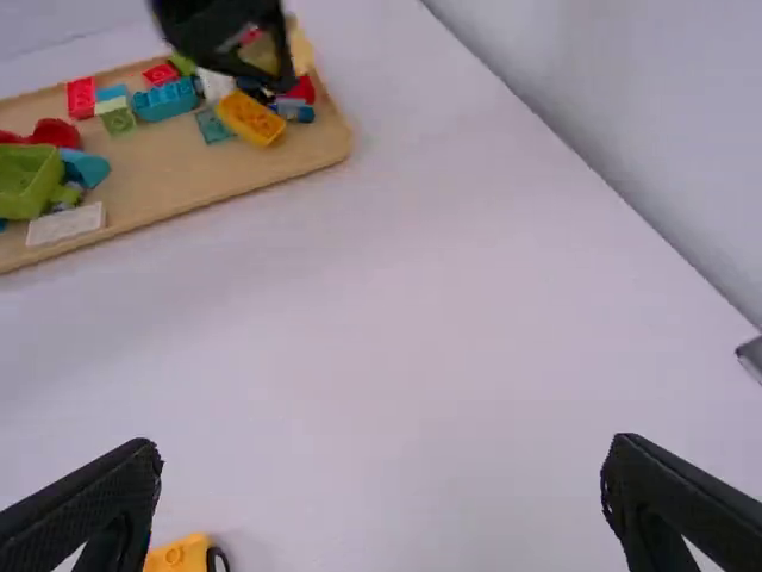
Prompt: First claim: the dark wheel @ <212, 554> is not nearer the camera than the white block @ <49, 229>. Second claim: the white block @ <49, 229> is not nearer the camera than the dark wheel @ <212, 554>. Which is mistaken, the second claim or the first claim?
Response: the first claim

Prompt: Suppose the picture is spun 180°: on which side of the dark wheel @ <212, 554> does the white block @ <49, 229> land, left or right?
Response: right

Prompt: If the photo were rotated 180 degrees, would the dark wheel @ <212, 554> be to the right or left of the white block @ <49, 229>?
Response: left

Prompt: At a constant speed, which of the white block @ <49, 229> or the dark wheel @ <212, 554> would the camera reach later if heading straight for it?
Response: the white block

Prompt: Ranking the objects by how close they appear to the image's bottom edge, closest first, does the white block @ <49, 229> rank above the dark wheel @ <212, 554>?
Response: no

